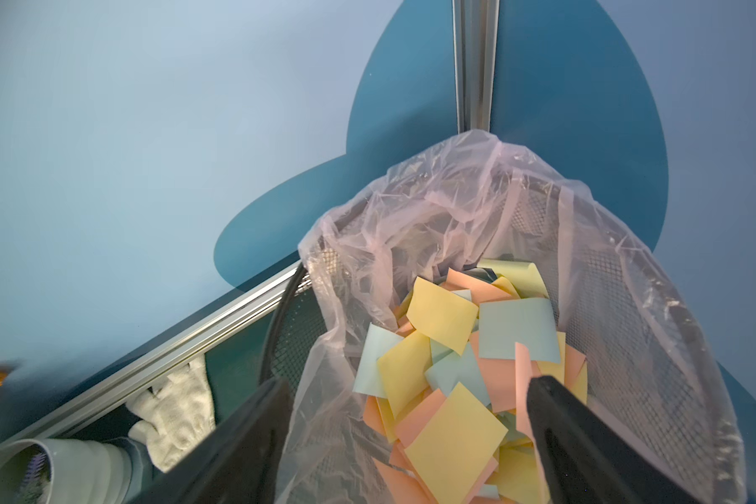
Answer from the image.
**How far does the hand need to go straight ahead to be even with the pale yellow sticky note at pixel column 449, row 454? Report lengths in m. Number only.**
0.071

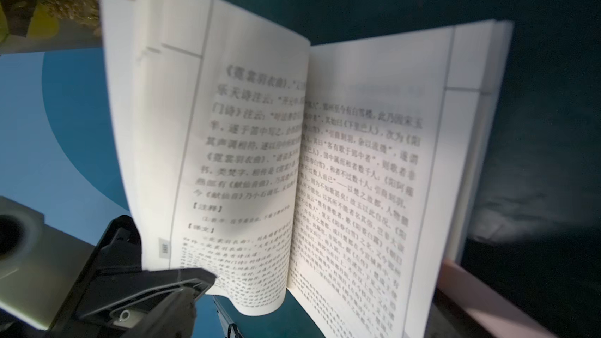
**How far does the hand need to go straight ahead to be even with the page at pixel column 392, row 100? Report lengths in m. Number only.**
0.032

